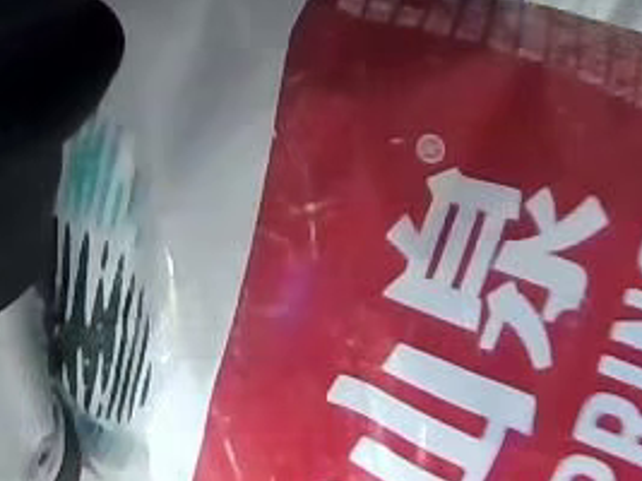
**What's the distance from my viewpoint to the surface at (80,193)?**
7.7 cm

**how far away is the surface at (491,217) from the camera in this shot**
7.4 cm

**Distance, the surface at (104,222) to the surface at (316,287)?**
2.4 cm

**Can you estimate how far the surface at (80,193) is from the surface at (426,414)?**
4.3 cm

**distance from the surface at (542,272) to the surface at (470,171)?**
1.2 cm

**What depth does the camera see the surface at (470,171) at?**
7.5 cm

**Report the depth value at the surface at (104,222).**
7.8 cm

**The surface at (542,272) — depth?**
7.3 cm

